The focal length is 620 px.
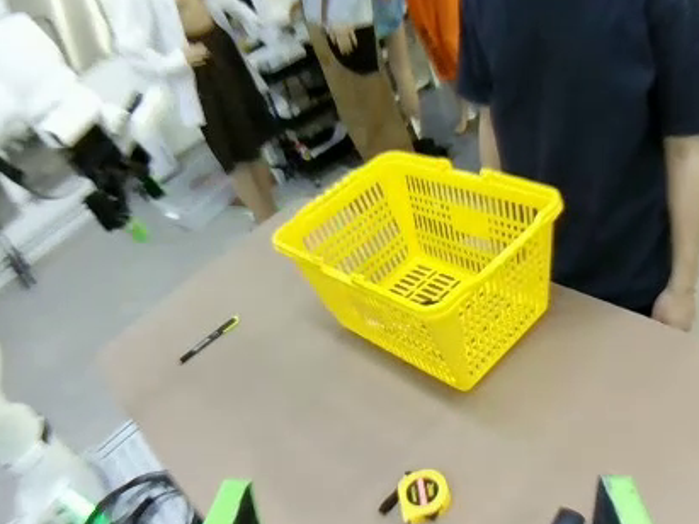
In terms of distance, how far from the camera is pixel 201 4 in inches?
91.49

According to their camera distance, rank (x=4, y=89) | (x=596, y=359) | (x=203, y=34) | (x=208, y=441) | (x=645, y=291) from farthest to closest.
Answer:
(x=203, y=34) → (x=645, y=291) → (x=208, y=441) → (x=596, y=359) → (x=4, y=89)

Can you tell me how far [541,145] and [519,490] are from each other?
522mm

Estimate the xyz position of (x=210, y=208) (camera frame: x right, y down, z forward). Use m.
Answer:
(-0.840, -0.325, 3.642)

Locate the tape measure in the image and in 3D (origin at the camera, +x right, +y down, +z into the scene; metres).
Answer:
(419,497), at (0.076, 0.268, 0.664)

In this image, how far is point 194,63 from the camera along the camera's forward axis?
2254 millimetres

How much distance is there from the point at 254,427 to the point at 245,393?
0.076 metres

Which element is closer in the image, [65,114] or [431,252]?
[65,114]

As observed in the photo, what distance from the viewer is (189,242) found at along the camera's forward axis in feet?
11.280

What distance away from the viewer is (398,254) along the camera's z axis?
1026 millimetres

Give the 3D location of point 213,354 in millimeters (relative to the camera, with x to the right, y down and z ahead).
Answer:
(-238, 158, 1048)

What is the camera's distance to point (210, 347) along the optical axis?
1.062 meters

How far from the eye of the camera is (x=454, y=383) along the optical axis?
773 millimetres

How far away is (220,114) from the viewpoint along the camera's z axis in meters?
2.460

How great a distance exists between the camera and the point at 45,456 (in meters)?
0.958

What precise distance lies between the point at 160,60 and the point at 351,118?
79.1 cm

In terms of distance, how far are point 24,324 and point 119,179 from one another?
3.279m

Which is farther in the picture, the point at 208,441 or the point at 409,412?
the point at 208,441
